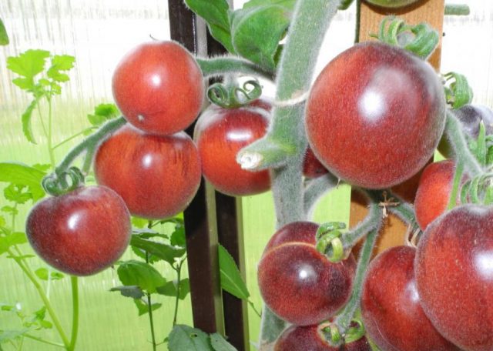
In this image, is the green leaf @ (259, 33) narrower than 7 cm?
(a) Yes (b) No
a
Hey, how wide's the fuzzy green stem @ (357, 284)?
0.5 cm
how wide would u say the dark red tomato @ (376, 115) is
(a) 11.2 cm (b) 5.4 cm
b
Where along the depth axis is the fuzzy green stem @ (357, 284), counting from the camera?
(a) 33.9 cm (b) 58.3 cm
a
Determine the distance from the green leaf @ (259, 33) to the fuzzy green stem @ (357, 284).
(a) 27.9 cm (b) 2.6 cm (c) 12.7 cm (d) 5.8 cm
c
